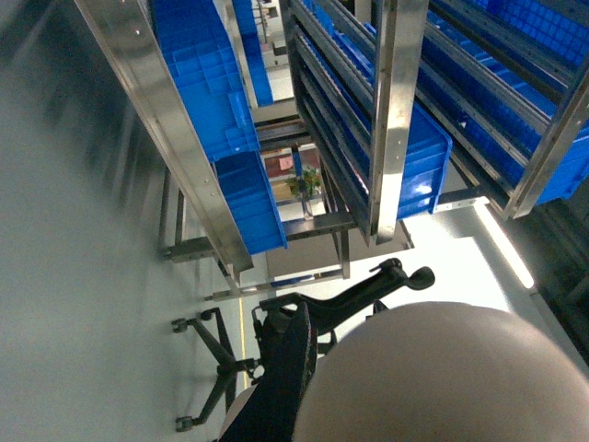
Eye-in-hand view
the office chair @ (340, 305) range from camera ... 163.9 centimetres
